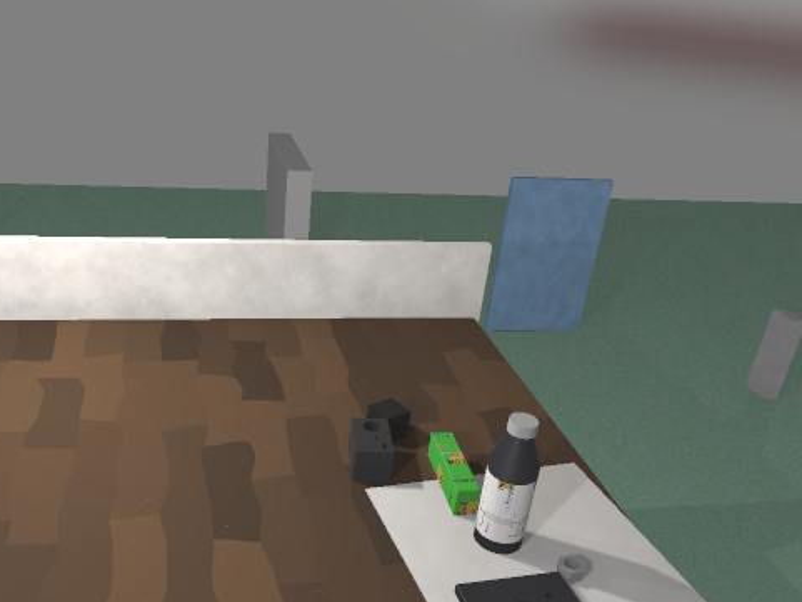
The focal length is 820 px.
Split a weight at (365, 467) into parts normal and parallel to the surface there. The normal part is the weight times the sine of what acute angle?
0°
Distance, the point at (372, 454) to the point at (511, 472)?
18.8 centimetres
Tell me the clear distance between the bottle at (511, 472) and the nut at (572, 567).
4.3 centimetres
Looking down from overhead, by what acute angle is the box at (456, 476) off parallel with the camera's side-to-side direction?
77°
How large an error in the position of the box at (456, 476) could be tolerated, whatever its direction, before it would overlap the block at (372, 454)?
5.3 centimetres
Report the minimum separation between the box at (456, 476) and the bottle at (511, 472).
1.6 centimetres
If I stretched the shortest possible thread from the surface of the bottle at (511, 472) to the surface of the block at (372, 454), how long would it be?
12.1 centimetres
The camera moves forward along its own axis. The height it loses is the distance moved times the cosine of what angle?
67°
